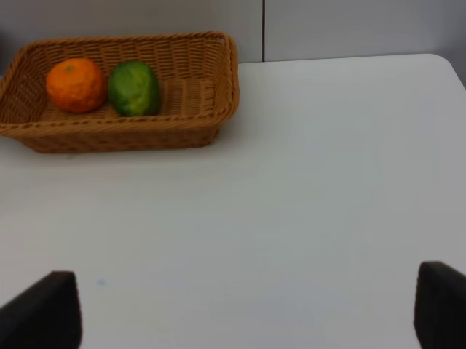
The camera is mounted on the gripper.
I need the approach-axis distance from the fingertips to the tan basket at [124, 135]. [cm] 37.9 cm
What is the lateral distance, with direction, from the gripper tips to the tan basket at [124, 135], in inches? left by 4.9 in
